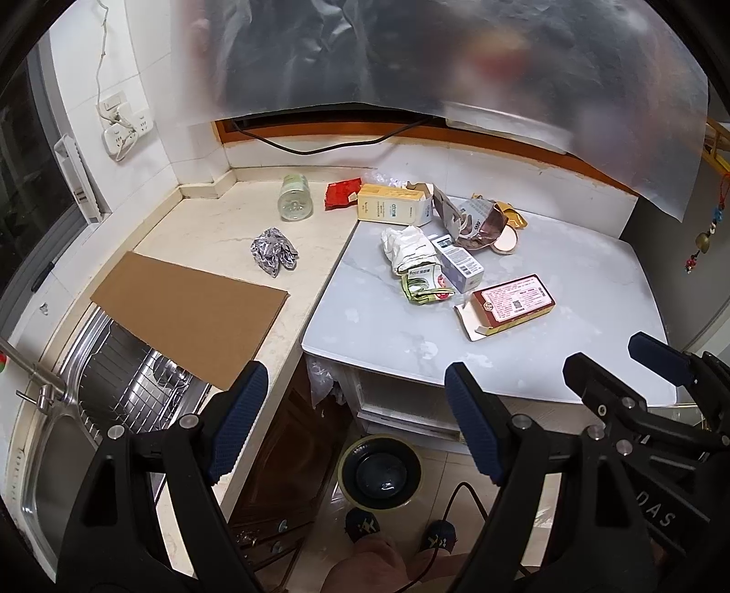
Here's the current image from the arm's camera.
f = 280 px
What's the distance from my viewpoint to the point at (349, 298)? No need to be exact. 0.41 m
What's the distance between the point at (349, 298) and the point at (266, 75)? No need to be exact. 0.46 m
Please estimate how far the point at (143, 203) lies from the point at (132, 236). No need to be exact. 0.11 m
What's the distance from my viewpoint to the point at (266, 75)? No need to be exact. 0.41 m
